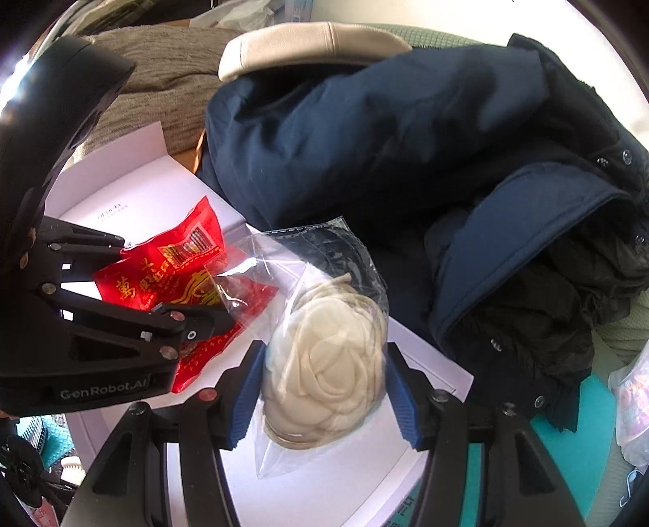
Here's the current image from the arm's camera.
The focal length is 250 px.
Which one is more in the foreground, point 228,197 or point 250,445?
point 250,445
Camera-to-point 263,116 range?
16.8cm
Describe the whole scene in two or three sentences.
Black gripper jaws with blue pads reach over an open white box holding a cream, rose-like item in a clear bag and a red packet. A dark navy garment with snap buttons is heaped beside the box. Other fabrics and some teal material are visible around the edges.
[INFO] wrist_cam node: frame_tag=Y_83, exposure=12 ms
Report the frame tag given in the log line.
The frame tag is Y_83.
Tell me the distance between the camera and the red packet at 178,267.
11.7cm
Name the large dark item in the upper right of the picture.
It is a navy garment with snap buttons, which looks like a jacket.
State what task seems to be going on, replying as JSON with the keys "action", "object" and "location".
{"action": "picking up or placing", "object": "cream flower-shaped item in a clear bag", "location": "open white box"}
